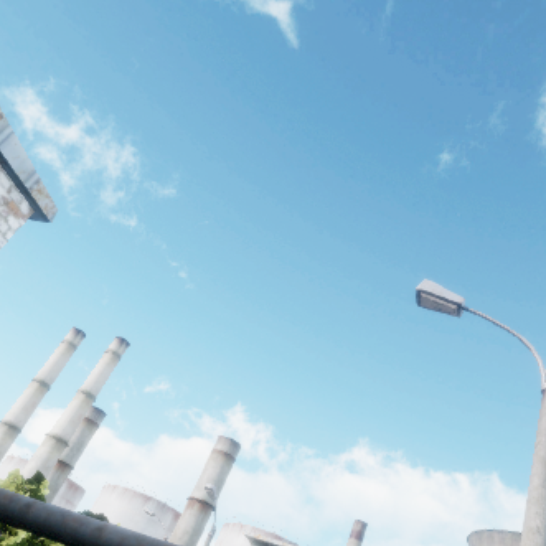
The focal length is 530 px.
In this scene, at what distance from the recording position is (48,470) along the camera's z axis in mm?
59538

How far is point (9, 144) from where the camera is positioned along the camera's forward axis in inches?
503

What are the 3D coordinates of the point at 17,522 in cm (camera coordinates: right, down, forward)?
(-544, 545, 1133)

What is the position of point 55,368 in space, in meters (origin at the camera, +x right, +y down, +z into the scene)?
(-27.05, 12.86, 69.48)

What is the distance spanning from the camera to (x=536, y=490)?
20.6 feet

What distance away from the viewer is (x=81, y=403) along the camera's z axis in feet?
211

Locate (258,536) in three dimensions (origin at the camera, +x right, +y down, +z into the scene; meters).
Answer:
(-0.76, 14.91, 27.82)

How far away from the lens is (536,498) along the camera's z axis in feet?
20.4

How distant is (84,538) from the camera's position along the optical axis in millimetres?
10564

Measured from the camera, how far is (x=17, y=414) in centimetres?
6494

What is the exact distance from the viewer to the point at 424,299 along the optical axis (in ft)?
29.8

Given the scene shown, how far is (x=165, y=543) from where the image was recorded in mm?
10133
